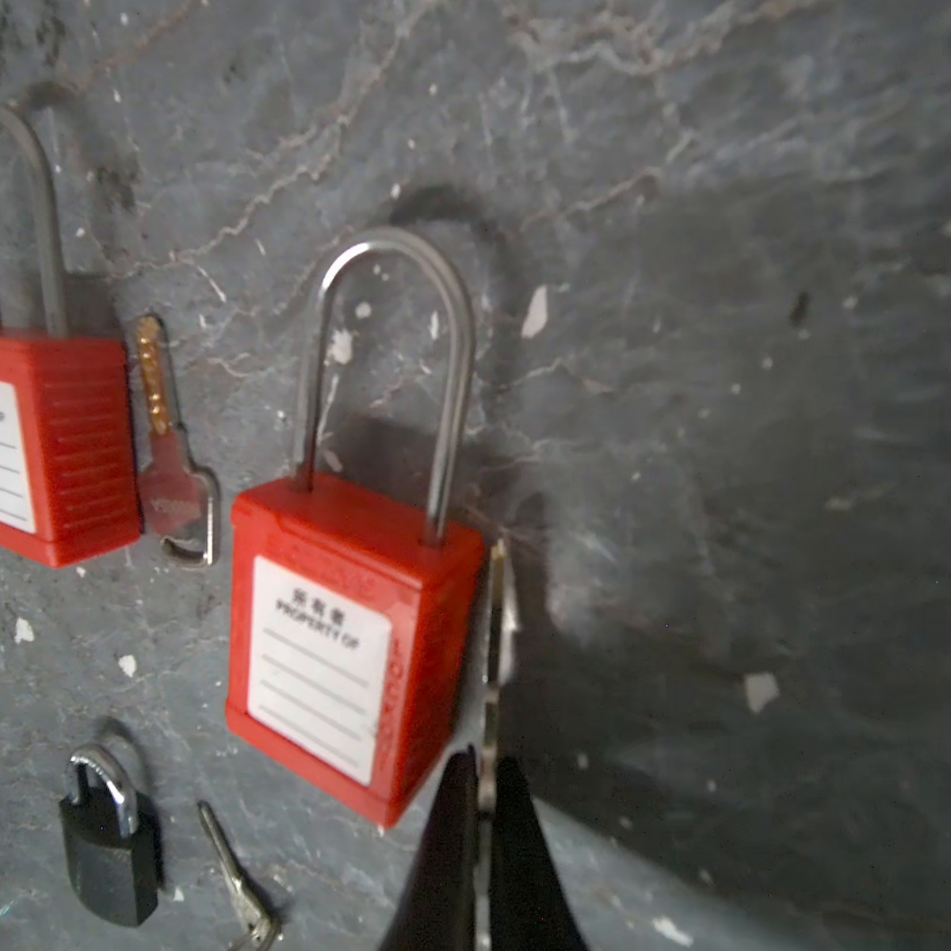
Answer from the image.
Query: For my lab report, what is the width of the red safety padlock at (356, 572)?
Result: 1.6 inches
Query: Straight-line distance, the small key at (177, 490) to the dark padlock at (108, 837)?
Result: 4.1 inches
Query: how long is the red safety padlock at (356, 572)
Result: 3.4 inches
